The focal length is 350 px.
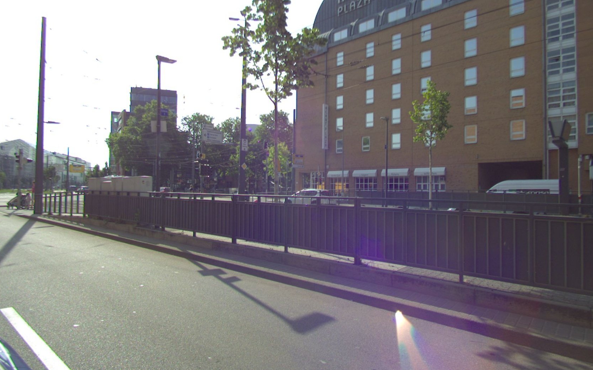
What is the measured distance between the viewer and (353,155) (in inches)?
1711

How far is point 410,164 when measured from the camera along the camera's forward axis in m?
38.5

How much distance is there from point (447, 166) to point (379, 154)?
25.3ft

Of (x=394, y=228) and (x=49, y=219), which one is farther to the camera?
(x=49, y=219)

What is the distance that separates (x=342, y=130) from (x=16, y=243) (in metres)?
38.8

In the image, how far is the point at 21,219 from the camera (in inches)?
619

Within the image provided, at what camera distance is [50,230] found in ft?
38.8

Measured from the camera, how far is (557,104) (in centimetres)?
3024

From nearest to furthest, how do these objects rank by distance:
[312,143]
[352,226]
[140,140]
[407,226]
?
[407,226]
[352,226]
[312,143]
[140,140]

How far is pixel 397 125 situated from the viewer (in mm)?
39561

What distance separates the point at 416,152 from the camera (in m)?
38.0

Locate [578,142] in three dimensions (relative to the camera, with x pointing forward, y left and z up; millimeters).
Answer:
(29180, -22718, 3373)

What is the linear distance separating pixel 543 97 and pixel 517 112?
214cm

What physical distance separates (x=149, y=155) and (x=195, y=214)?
245 feet

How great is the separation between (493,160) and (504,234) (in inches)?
1315

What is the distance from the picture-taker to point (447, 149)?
35.9 m

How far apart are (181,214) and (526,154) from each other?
32637mm

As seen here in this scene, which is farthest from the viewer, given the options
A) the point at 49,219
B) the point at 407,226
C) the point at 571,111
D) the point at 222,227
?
the point at 571,111

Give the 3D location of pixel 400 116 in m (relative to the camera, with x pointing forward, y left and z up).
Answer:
(39.56, -11.54, 7.44)

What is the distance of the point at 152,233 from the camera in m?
8.90

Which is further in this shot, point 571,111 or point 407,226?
point 571,111

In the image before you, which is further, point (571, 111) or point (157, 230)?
point (571, 111)

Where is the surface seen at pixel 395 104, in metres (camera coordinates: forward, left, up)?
(39.82, -11.11, 8.83)
